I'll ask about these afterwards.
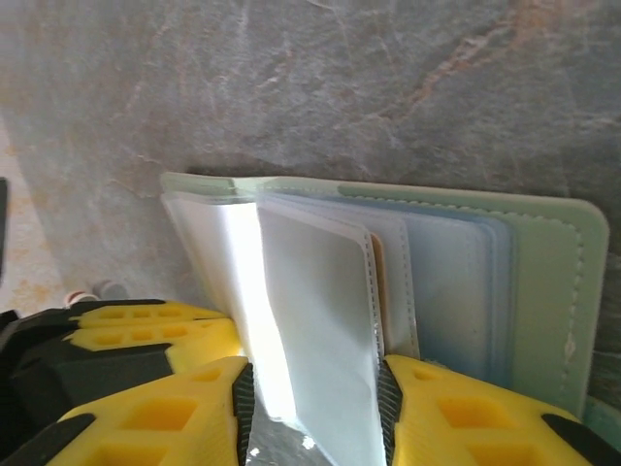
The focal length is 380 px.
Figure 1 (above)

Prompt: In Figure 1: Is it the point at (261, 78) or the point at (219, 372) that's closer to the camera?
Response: The point at (219, 372) is closest.

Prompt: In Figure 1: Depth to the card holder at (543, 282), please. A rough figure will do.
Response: I'd estimate 74 mm.

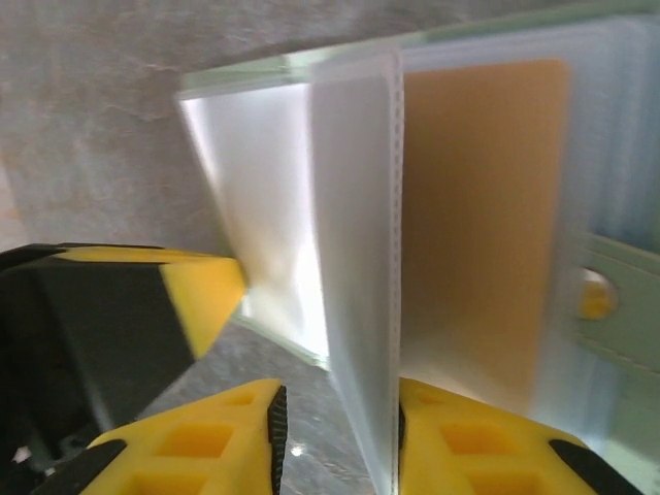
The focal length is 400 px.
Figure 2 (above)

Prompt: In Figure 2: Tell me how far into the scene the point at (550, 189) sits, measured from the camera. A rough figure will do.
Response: Somewhere near 78 mm.

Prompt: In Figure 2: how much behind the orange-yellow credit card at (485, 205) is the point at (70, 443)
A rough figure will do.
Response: Roughly 39 mm.

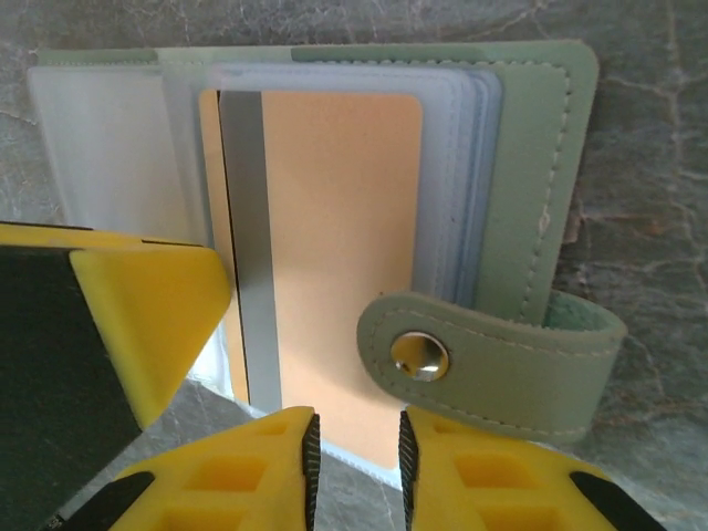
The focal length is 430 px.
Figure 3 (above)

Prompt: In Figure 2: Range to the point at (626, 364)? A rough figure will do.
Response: It's 73 mm away.

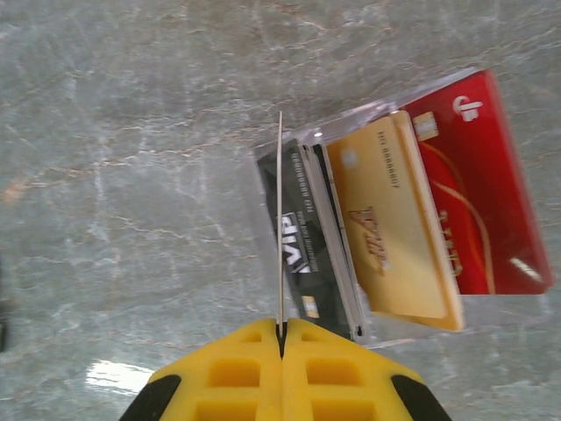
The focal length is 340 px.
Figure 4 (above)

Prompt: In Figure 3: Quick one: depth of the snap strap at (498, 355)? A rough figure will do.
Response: Its depth is about 69 mm.

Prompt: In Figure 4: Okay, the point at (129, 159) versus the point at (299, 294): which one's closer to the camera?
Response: That's the point at (299, 294).

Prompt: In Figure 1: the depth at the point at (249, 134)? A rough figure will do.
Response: Looks like 125 mm.

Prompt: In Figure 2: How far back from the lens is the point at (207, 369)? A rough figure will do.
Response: 231 mm from the camera.

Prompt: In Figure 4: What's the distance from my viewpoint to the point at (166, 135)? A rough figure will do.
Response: It's roughly 214 mm from the lens.

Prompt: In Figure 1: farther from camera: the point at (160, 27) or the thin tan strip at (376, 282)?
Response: It would be the point at (160, 27).

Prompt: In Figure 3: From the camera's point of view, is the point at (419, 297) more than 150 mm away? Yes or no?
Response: no

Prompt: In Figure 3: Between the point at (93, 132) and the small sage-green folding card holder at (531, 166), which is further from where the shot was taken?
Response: The point at (93, 132) is deeper.

